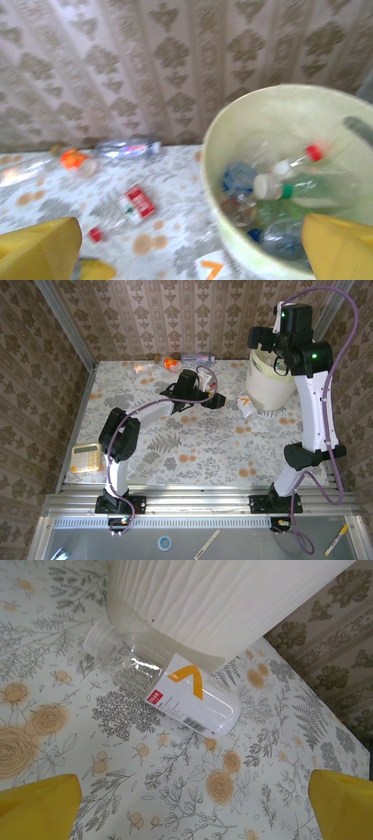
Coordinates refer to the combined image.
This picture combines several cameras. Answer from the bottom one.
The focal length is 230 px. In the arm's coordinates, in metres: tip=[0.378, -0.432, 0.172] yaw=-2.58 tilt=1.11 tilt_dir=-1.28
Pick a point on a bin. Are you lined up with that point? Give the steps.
Bin: pixel (234, 601)
Spot straight below the gripper: (113, 820)
Gap right in the picture ≈ 0.049 m
Gap up in the picture ≈ 0.169 m
Picture right, in the arm's axes = (cos(yaw), sin(yaw)) = (cos(-2.58), sin(-2.58)) = (-0.846, -0.533)
Picture up, in the arm's axes = (-sin(yaw), cos(yaw)) = (0.533, -0.846)
Move = gap right × picture right + gap up × picture up = 0.049 × (-0.846, -0.533) + 0.169 × (0.533, -0.846) = (0.049, -0.169) m
New position = tip + move = (0.378, -0.432) + (0.049, -0.169) = (0.427, -0.601) m
Distance to move = √(0.049² + (-0.169)²) = 0.176 m
Lined up (within 0.02 m)? 0.176 ≥ 0.02, so no
